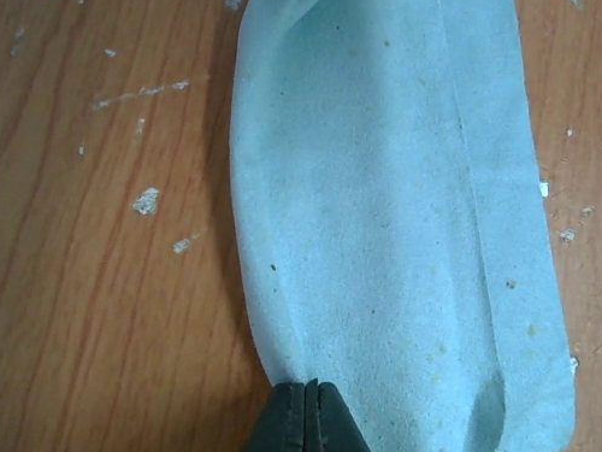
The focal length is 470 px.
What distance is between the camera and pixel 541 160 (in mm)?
114

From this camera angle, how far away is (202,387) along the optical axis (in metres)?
0.096

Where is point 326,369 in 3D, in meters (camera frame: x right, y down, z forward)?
(0.005, 0.030, 0.096)

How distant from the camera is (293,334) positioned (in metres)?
0.096

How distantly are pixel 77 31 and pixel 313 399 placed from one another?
9.5cm

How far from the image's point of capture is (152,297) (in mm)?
98

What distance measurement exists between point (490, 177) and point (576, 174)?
23 millimetres

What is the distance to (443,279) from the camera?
0.337 ft

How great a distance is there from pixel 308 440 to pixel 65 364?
0.055m

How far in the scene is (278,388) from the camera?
0.287 ft

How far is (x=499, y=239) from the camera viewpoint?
10.8 centimetres

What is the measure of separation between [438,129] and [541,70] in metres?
0.034

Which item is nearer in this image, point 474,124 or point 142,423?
point 142,423

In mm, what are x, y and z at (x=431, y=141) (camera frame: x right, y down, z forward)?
(30, -19, 110)

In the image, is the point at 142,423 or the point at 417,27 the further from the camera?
the point at 417,27

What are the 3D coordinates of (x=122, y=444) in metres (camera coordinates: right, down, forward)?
(-0.036, 0.044, 0.092)

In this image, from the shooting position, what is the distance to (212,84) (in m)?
0.109

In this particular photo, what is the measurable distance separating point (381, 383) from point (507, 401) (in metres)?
0.028

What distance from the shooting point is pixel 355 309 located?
9.9 centimetres

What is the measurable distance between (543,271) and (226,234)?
73 mm
